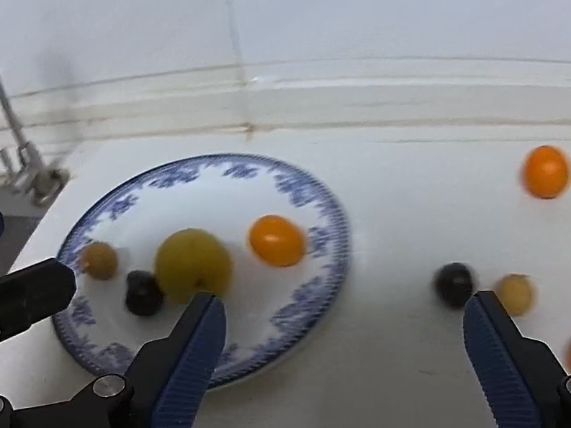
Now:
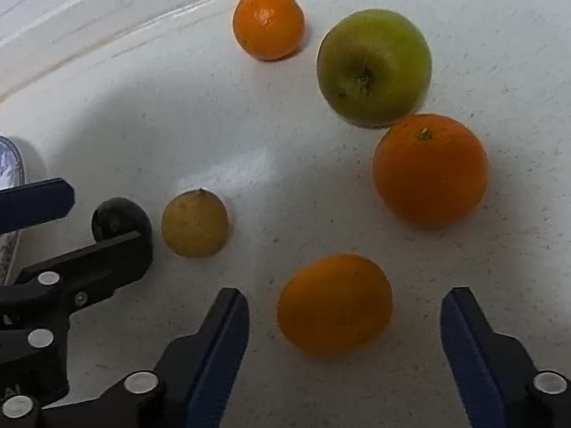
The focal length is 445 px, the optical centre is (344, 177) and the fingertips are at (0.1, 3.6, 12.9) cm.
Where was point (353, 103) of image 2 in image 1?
out of view
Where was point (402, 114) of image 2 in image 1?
out of view
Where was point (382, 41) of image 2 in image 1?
out of view
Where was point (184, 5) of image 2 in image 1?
[461, 122]
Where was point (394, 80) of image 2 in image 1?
out of view
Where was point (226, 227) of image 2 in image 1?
[531, 302]
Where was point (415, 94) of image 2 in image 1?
out of view
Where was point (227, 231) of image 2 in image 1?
[530, 304]
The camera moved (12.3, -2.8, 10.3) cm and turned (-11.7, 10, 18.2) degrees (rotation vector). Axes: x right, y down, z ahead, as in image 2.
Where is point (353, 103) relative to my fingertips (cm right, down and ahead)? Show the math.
Same point in image 1: out of view, so can't triangulate
Depth: about 17.9 cm
Right of the camera = (x - centre x) * depth / focal length = (353 - 344) * 17.9 / 445 = 0.4 cm
Down from the camera = (y - centre y) * depth / focal length = (103 - 177) * 17.9 / 445 = -3.0 cm
From the fingertips = (right, down, depth) - fingertips = (0.4, -3.0, 17.9) - (0.1, 3.6, 12.9) = (0.3, -6.6, 5.0) cm
Between the fingers? no
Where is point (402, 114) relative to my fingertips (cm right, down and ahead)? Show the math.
Same point in image 1: out of view, so can't triangulate
Depth: about 17.9 cm
Right of the camera = (x - centre x) * depth / focal length = (402 - 344) * 17.9 / 445 = 2.3 cm
Down from the camera = (y - centre y) * depth / focal length = (114 - 177) * 17.9 / 445 = -2.5 cm
From the fingertips = (right, down, depth) - fingertips = (2.3, -2.5, 17.9) - (0.1, 3.6, 12.9) = (2.2, -6.1, 5.0) cm
Between the fingers? no
